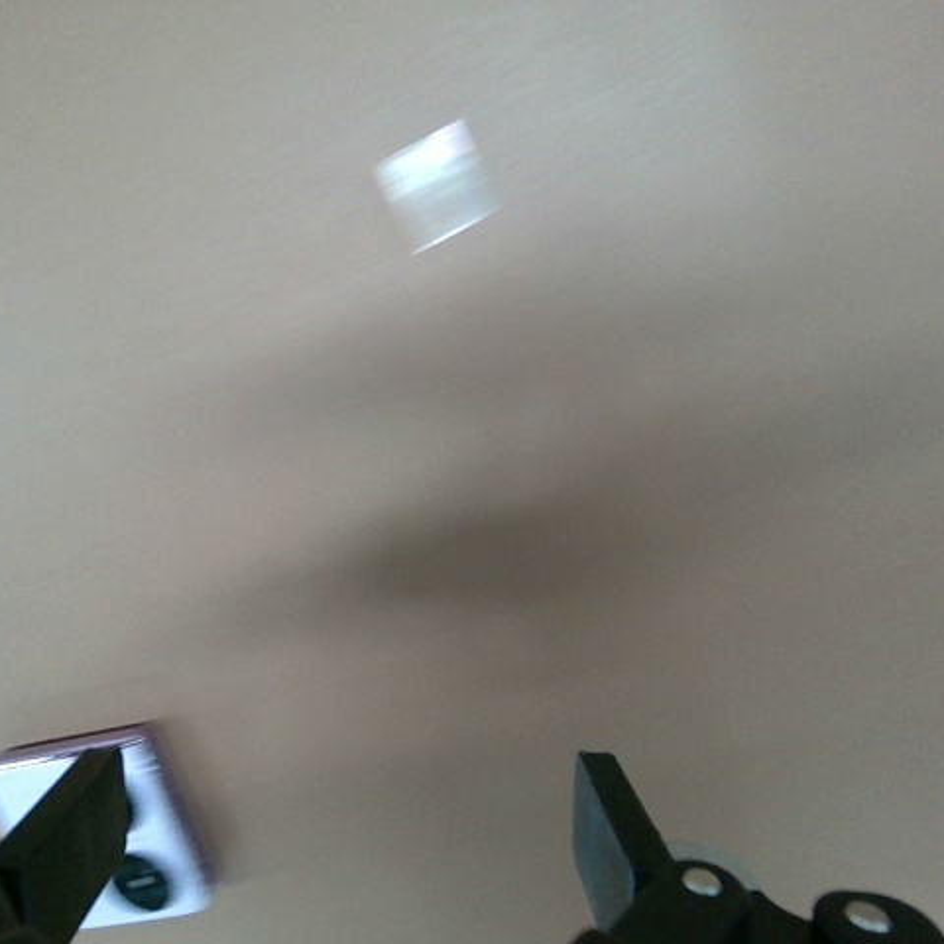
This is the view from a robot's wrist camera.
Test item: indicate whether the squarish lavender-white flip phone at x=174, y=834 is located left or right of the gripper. left
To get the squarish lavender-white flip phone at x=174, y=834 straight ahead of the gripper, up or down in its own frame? down
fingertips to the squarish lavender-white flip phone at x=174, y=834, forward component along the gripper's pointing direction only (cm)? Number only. 14.1
